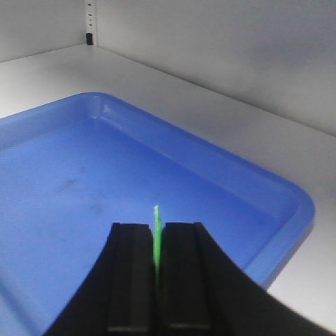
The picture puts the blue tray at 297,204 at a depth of 12.2 inches.
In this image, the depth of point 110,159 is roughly 15.3 inches.
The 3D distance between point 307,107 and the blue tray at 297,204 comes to 8.9 inches.
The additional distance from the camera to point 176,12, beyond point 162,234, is 18.0 inches.
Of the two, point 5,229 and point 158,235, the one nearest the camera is point 158,235.
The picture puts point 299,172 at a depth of 15.7 inches.
